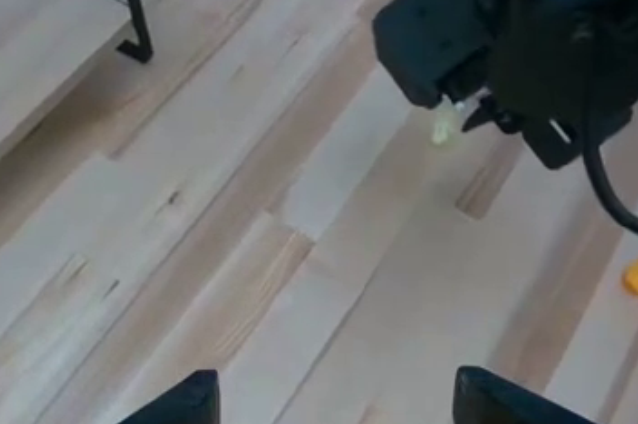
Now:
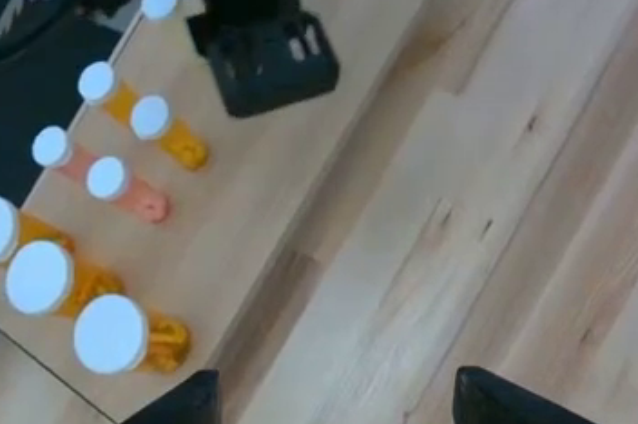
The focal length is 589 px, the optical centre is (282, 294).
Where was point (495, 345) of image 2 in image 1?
[97, 402]
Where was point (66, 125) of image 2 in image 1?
out of view
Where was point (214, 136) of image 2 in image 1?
out of view
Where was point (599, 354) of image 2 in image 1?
hidden
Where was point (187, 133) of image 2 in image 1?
out of view
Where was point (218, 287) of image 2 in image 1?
out of view
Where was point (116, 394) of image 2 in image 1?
out of view
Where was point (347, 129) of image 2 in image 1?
out of view
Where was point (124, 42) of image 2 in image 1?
out of view
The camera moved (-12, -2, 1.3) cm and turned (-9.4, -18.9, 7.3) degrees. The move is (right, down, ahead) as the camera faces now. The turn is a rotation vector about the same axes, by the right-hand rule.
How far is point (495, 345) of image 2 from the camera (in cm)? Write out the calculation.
Same point in image 1: (97, 402)
Lens distortion: small
Without the rotation = (97, 402) rotated by (9.4, 18.9, -7.3) degrees = (307, 310)
Shift in x = 307 - 495 = -188 px
Pixels from centre = 307 - 282 = 25 px
Depth = (focal length * move right - pixels from centre * move ahead) / shift = (589 * (-12) - 25 * 1.3) / (-188) = (-7068 - 32.5) / (-188) = -7100.5 / (-188) = 37.8 cm
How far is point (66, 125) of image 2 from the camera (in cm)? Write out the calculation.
Same point in image 1: out of view, so can't triangulate
Estimated depth: about 156.8 cm
